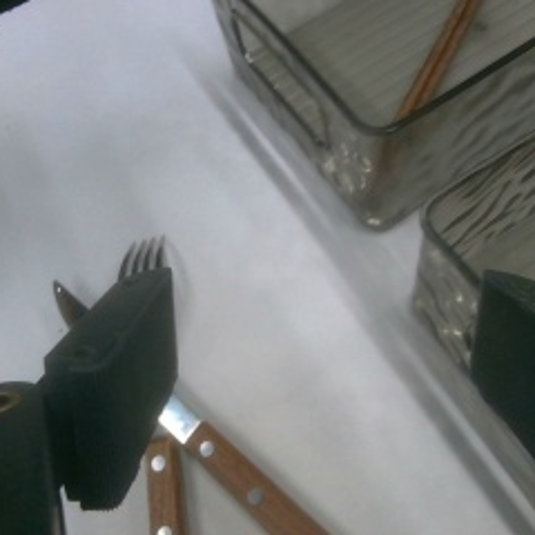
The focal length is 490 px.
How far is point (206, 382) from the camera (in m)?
0.221
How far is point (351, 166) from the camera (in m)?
0.206
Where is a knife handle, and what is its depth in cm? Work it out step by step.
Location: (250, 484)
Edges: (240, 502), (266, 475)
Span in pixels = sqrt((266 - 240)^2 + (502 - 475)^2) = 37 px
Physical span: about 1.4 cm
Distance = focal length * physical span / span in pixels = 490 * 1.4 / 37 = 18.5 cm
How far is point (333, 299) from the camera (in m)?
0.227
